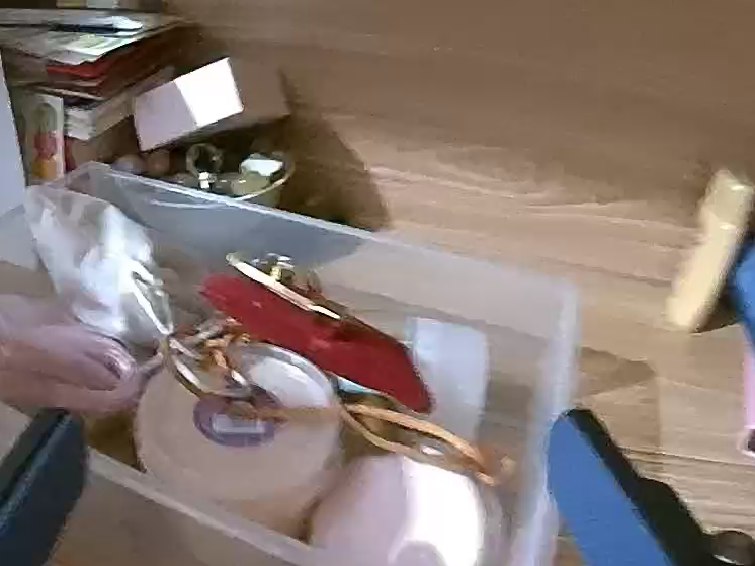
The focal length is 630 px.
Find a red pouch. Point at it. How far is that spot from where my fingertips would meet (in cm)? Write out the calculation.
Where the fingertips would meet: at (319, 425), depth ≈ 12.9 cm
Red pouch: at (324, 339), depth ≈ 18.4 cm
Forward = object depth − fingertip depth = 18.4 − 12.9 = 5.5 cm
Right of the fingertips ≈ 0.2 cm
Down from the fingertips ≈ -1.1 cm
Total distance = √(forward² + right² + down²) = √(5.5² + 0.2² + (-1.1)²) = 5.6 cm
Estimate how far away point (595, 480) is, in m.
0.089
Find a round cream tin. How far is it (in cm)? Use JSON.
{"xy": [243, 430], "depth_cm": 19.0}
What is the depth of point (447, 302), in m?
0.284
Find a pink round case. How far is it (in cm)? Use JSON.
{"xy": [415, 532], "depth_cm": 16.4}
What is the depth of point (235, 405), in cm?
19.9
